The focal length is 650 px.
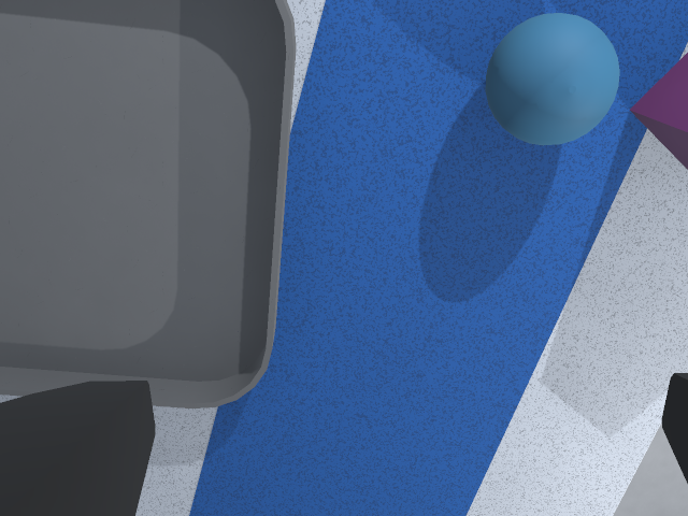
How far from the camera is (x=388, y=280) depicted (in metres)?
0.417

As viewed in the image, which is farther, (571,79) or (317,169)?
(317,169)

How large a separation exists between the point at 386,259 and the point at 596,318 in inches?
5.81

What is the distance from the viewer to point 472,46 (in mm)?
364

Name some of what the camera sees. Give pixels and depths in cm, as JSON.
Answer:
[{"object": "tray", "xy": [142, 192], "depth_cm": 38.8}, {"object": "ball", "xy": [552, 79], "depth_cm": 30.8}]

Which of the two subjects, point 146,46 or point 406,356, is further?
point 406,356

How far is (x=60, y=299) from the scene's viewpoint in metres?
0.414

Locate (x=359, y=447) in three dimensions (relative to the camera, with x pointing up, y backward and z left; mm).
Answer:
(-137, -466, -11)

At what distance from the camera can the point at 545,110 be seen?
31.5 cm

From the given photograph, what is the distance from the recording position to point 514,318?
430 mm

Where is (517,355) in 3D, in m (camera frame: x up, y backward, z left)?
(-0.066, -0.440, -0.118)

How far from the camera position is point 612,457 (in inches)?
18.70

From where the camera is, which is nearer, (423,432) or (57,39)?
(57,39)

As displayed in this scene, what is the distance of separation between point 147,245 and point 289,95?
0.441 feet

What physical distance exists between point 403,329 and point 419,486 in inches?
5.24

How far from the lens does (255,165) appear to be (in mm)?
383

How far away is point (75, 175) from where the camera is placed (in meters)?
0.383

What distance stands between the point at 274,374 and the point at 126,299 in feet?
0.360
